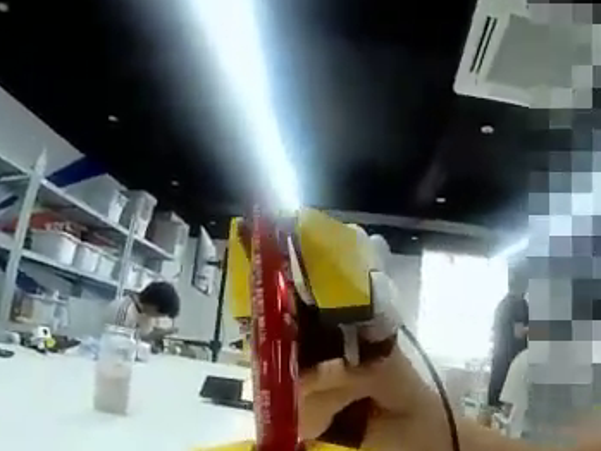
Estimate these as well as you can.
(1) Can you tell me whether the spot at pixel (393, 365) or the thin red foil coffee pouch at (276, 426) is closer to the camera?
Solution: Going with the thin red foil coffee pouch at (276, 426).
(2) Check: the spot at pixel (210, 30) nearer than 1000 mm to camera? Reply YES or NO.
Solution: NO
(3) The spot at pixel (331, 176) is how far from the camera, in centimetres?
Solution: The spot at pixel (331, 176) sits about 397.0 cm away.
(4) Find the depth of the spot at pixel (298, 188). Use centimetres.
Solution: Roughly 435.5 cm.
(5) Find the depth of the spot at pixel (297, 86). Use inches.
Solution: Roughly 103.4 in.
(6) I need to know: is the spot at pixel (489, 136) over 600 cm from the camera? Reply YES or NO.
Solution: NO
